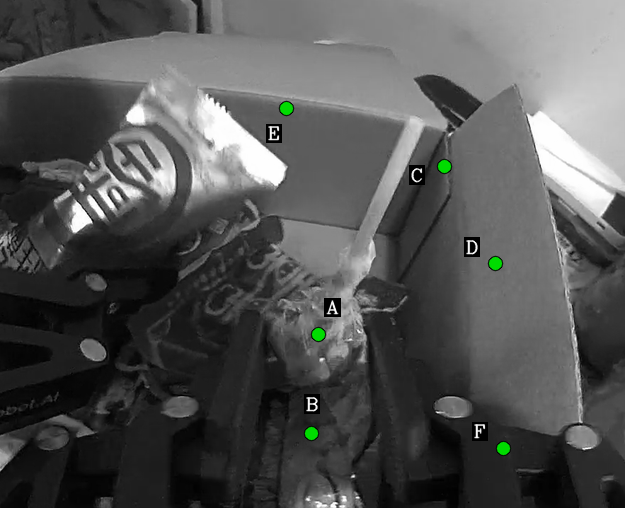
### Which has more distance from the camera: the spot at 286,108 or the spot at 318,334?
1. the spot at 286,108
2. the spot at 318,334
1

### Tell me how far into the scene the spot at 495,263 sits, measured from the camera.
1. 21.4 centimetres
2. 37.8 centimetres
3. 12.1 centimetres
3

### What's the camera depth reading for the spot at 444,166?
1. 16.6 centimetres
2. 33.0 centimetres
1

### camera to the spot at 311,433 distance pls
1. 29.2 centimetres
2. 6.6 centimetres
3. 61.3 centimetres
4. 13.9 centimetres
4

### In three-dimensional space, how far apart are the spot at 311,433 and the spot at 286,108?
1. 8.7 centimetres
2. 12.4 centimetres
2

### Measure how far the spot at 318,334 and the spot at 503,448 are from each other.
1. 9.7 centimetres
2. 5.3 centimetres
2

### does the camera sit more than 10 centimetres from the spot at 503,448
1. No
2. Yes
1

